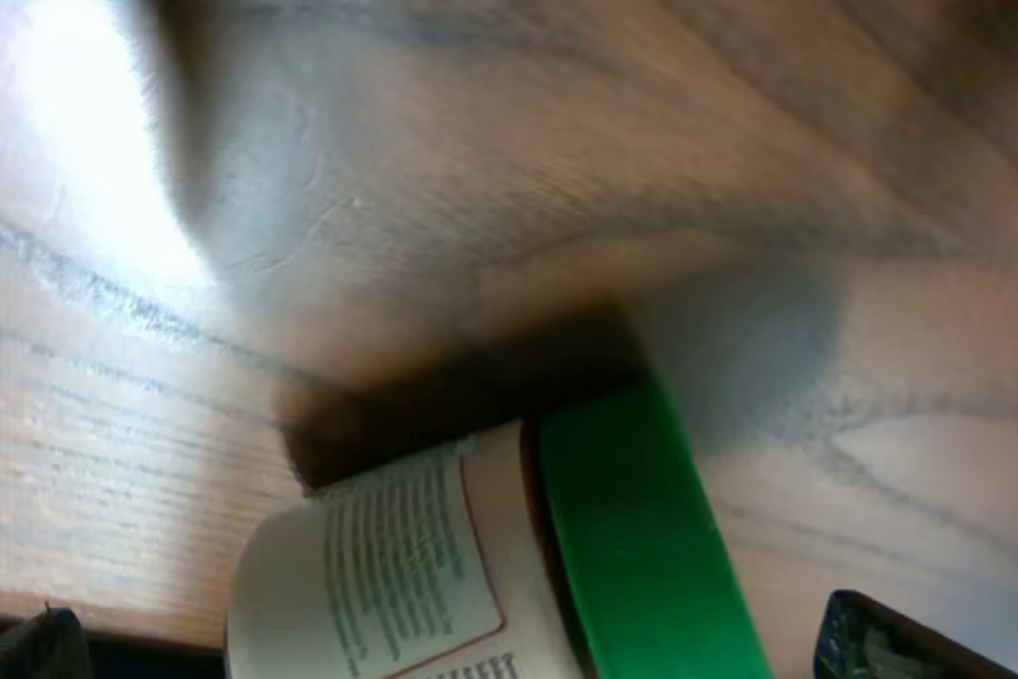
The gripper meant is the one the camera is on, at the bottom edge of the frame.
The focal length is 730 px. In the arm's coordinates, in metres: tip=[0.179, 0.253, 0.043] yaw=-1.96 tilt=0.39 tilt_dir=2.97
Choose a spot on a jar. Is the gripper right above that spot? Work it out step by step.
Jar: pixel (496, 648)
Where the gripper would land: (411, 361)
Error right in the image ≈ 0.010 m
Error up in the image ≈ -0.013 m
Image right, in the arm's axes = (cos(yaw), sin(yaw)) = (cos(-1.96), sin(-1.96)) = (-0.379, -0.925)
Image up, in the arm's axes = (-sin(yaw), cos(yaw)) = (0.925, -0.379)
Move = error right · image right + error up · image up = 0.010 · (-0.379, -0.925) + (-0.013) · (0.925, -0.379) = (-0.016, -0.004) m
New position = tip + move = (0.179, 0.253) + (-0.016, -0.004) = (0.163, 0.249) m
Distance to move = √((-0.016)² + (-0.004)²) = 0.016 m
Lined up (within 0.02 m)? 0.016 < 0.02, so yes
